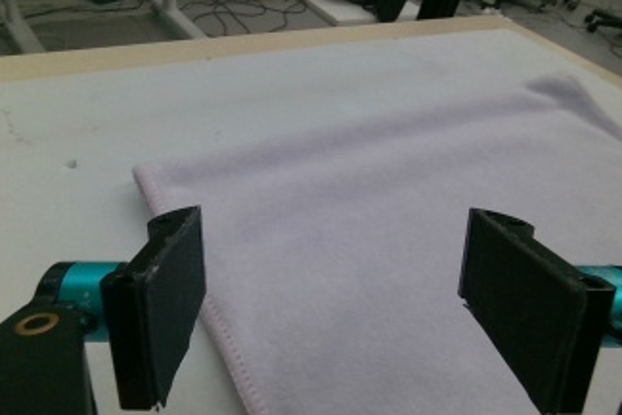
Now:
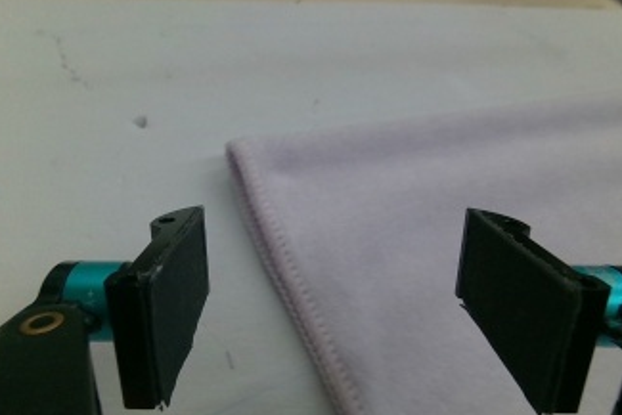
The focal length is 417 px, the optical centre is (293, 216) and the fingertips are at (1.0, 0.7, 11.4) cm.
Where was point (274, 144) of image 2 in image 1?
[171, 164]
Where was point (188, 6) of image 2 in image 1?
[113, 75]
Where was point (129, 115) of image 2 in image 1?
[62, 160]
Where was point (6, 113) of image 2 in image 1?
out of view
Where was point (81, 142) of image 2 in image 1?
[24, 184]
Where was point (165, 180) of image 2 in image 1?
[90, 203]
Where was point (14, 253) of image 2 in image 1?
out of view
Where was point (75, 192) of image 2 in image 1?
[19, 220]
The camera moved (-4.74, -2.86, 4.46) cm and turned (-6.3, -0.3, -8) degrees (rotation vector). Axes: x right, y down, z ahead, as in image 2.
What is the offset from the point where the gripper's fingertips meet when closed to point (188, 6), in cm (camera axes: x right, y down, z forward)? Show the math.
Same point in image 1: (113, 75)
Lens distortion: small
With the camera's turn undone = (113, 75) rotated by (6.3, 0.3, 8) degrees = (133, -3)
Shift in x = 133 − 188 = -55 px
Pixels from centre = 133 − 293 = -160 px
Depth = (focal length × move right − pixels from centre × move ahead) / shift = (417 × (-4.74) − (-160) × 4.46) / (-55) = (-1976.58 − (-713.6)) / (-55) = -1262.98 / (-55) = 23.0 cm
Right of the camera = (x − centre x) × depth / focal length = (188 − 293) × 23.0 / 417 = -5.8 cm
Down from the camera = (y − centre y) × depth / focal length = (6 − 216) × 23.0 / 417 = -11.6 cm
From the fingertips = (right, down, depth) − fingertips = (-5.8, -11.6, 23.0) − (1.0, 0.7, 11.4) = (-6.8, -12.3, 11.6) cm
Between the fingers? no
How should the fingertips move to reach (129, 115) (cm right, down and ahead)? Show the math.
Same point in image 1: (62, 160)
Lens distortion: small
With the camera's turn undone = (62, 160) rotated by (6.3, 0.3, 8) degrees = (72, 80)
Shift in x = 72 − 129 = -57 px
Pixels from centre = 72 − 293 = -221 px
Depth = (focal length × move right − pixels from centre × move ahead) / shift = (417 × (-4.74) − (-221) × 4.46) / (-57) = (-1976.58 − (-985.66)) / (-57) = -990.92 / (-57) = 17.4 cm
Right of the camera = (x − centre x) × depth / focal length = (129 − 293) × 17.4 / 417 = -6.8 cm
Down from the camera = (y − centre y) × depth / focal length = (115 − 216) × 17.4 / 417 = -4.2 cm
From the fingertips = (right, down, depth) − fingertips = (-6.8, -4.2, 17.4) − (1.0, 0.7, 11.4) = (-7.8, -4.9, 6.0) cm
Between the fingers? no
